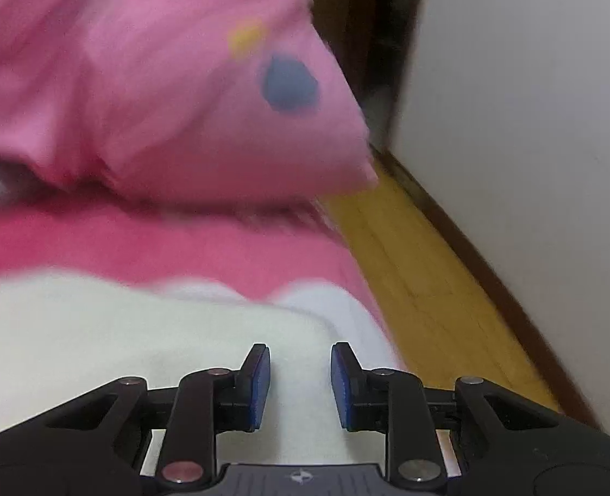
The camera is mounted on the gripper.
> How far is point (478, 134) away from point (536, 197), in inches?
11.0 in
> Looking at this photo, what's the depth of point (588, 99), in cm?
68.3 cm
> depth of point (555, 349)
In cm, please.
80.8 cm
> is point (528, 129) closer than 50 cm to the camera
nope
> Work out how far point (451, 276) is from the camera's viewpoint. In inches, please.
43.2 in
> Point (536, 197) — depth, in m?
0.868 m
